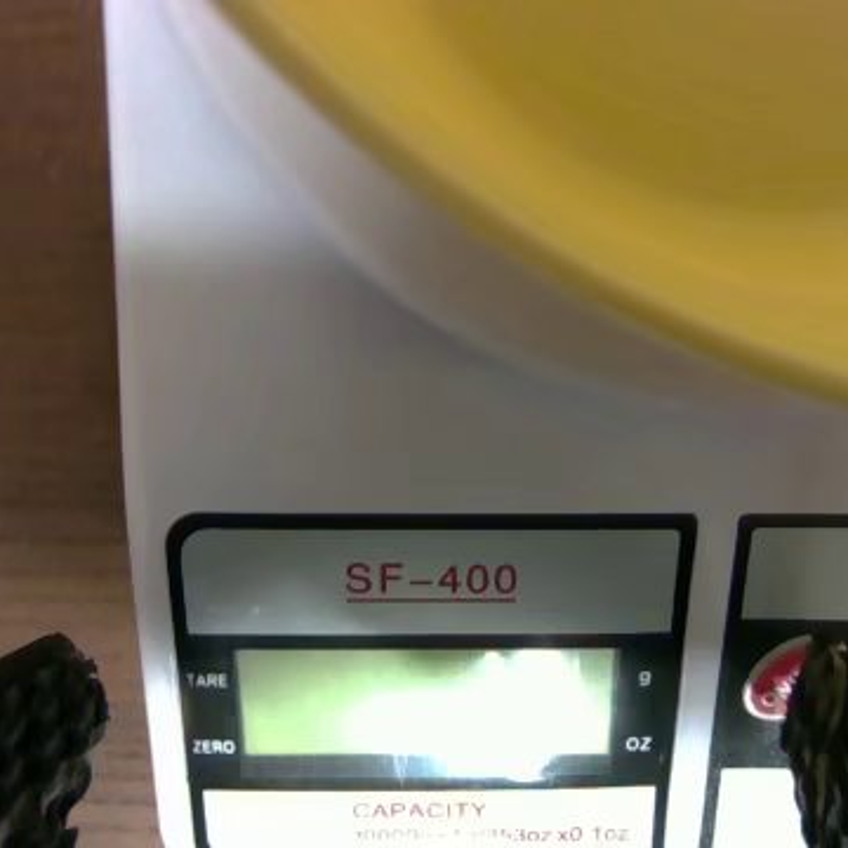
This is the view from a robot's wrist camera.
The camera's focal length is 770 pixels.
Input: Forward distance along the gripper's pointing direction, fingertips to the white scale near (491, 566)? Answer in mm. Roughly is fine. Number only.
Output: 11
Input: How much up or down, in gripper terms, separates the jaws' aim from the white scale? Answer in mm. Roughly is fine. Number only. Use signs: + is up.
Output: 12
Input: sideways offset the white scale vs gripper
Answer in mm. Roughly is fine. Number only. Count right as positive.
Output: 6
